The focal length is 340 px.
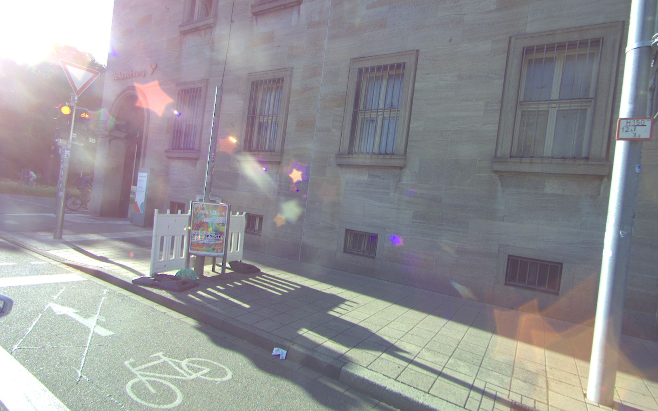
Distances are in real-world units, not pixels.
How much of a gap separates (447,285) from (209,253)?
14.6 ft

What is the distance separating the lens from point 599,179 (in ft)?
17.8

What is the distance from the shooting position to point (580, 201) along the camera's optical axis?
18.2 ft

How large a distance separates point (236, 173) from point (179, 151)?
2.63 metres

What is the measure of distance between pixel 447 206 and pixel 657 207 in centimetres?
302

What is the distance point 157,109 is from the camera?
39.1 ft

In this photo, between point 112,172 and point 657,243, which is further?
point 112,172

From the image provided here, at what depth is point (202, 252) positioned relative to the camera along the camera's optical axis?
5.77m

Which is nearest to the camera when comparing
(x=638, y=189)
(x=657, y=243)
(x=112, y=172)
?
(x=638, y=189)

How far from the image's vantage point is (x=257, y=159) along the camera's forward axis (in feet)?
30.1

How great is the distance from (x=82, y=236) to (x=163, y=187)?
2.96m

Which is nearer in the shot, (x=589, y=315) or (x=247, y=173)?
(x=589, y=315)

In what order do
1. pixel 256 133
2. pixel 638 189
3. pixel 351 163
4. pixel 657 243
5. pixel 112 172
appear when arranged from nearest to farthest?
pixel 638 189 → pixel 657 243 → pixel 351 163 → pixel 256 133 → pixel 112 172

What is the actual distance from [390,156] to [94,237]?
8112 millimetres

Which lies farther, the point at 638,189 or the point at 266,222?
the point at 266,222

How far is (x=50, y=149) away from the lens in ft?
132

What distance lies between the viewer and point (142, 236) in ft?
32.2

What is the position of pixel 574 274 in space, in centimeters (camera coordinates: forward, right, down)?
(555, 401, 95)

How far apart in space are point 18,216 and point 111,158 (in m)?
3.59

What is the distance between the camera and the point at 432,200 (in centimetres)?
680

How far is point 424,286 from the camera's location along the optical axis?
6743mm

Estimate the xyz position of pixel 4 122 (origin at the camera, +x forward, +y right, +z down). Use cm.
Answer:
(3196, -3077, -838)

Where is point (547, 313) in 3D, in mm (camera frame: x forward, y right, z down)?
(5653, 3622, 1592)
